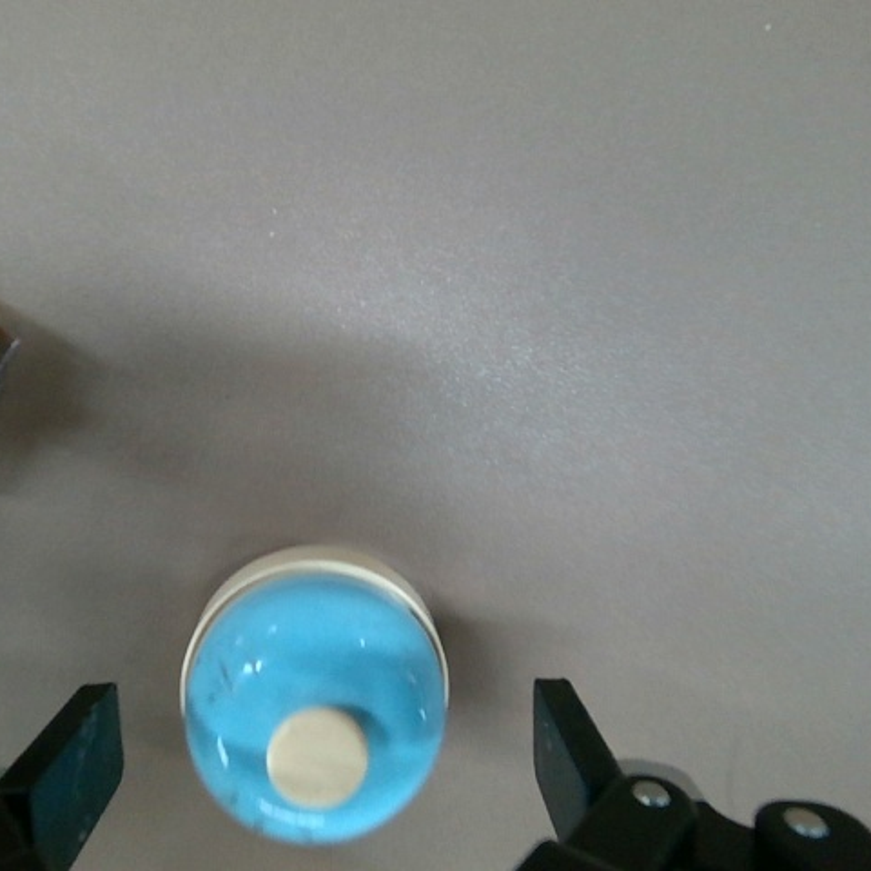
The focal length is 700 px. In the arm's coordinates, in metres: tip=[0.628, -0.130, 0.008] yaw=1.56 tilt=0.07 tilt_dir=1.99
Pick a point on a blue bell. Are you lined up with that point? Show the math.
Blue bell: pixel (313, 712)
Spot straight below the gripper: (326, 693)
Error right in the image: about -0.003 m
Error up in the image: about 0.009 m, ignoring height (the point only appears below the landing spot because of the viewpoint)
Image right, in the arm's axes = (cos(yaw), sin(yaw)) = (cos(1.56), sin(1.56)) = (0.011, 1.000)
Image up, in the arm's axes = (-sin(yaw), cos(yaw)) = (-1.000, 0.011)
Move = error right * image right + error up * image up = -0.003 * (0.011, 1.000) + 0.009 * (-1.000, 0.011) = (-0.009, -0.003) m
Goal = tip + move = (0.628, -0.130) + (-0.009, -0.003) = (0.619, -0.133) m
Distance to move = sqrt((-0.009)^2 + (-0.003)^2) = 0.009 m
Lined up (within 0.02 m)? 0.009 < 0.02, so yes
